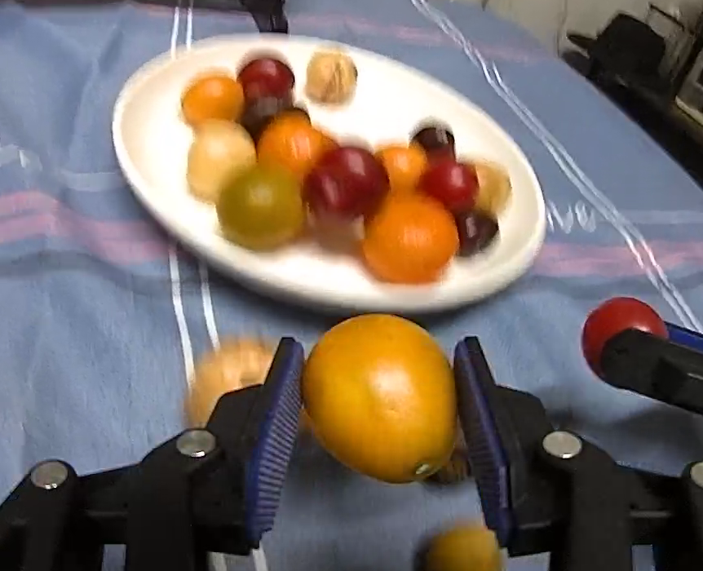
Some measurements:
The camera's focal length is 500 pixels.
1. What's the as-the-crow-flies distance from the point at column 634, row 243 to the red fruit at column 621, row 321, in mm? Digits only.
234
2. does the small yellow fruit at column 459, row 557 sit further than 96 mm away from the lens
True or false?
true
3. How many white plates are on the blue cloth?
One
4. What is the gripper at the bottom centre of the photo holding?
It is holding a round, yellow-orange fruit between its two jaws.
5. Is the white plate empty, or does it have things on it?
It has things on it
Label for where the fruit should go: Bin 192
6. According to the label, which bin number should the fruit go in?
Bin 192
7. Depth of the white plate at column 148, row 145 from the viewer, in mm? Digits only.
249
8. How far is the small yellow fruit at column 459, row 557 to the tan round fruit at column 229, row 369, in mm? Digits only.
100
